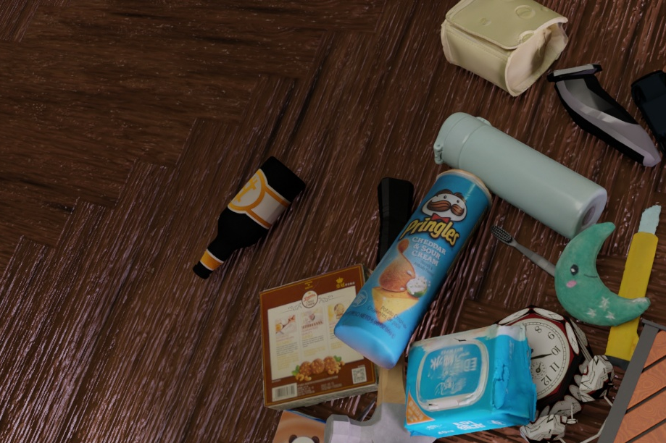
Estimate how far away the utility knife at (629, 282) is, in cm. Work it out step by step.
Edges: (649, 207), (619, 359)
Real size across the line of sight ≈ 15.8 cm
Apparent size = √((649 − 619)² + (359 − 207)²) = 155 px
Focal length ≈ 660 px
Distance = focal length × real size ÷ apparent size = 660 × 15.8 ÷ 155 = 67.3 cm
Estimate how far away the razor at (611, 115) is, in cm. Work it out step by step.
Edges: (577, 66), (648, 167)
Real size across the line of sight ≈ 13.6 cm
Apparent size = √((648 − 577)² + (167 − 66)²) = 123 px
Distance = focal length × real size ÷ apparent size = 660 × 13.6 ÷ 123 = 73.0 cm
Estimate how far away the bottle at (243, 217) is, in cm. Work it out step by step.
Edges: (289, 168), (198, 276)
Real size across the line of sight ≈ 18.5 cm
Apparent size = √((289 − 198)² + (276 − 168)²) = 141 px
Distance = focal length × real size ÷ apparent size = 660 × 18.5 ÷ 141 = 86.6 cm
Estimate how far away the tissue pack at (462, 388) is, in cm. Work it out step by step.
Edges: (405, 386), (536, 386)
Real size across the line of sight ≈ 12.4 cm
Apparent size = 536 − 405 = 131 px
Distance = focal length × real size ÷ apparent size = 660 × 12.4 ÷ 131 = 62.5 cm
